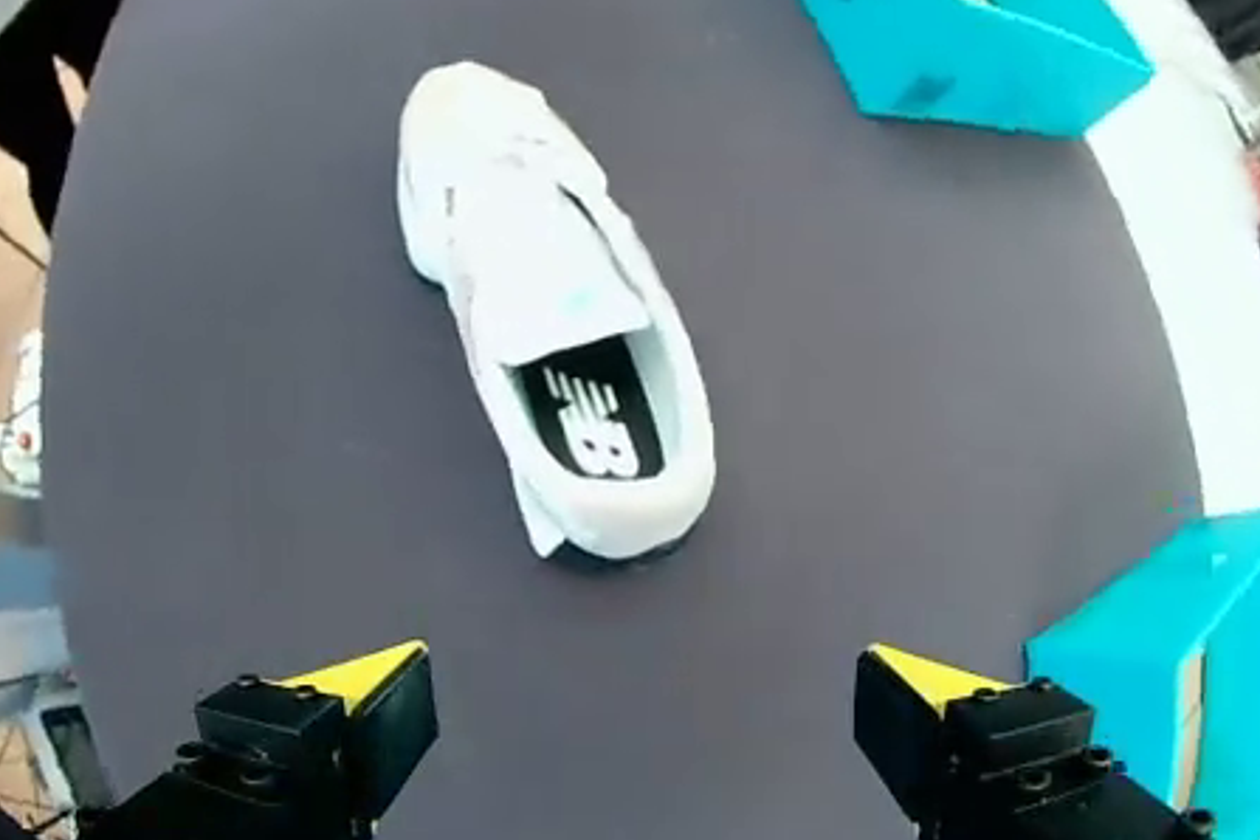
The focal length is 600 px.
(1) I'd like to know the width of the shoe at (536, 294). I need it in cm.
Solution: ~8.7 centimeters
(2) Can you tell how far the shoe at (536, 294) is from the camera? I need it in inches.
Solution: ~9.1 inches
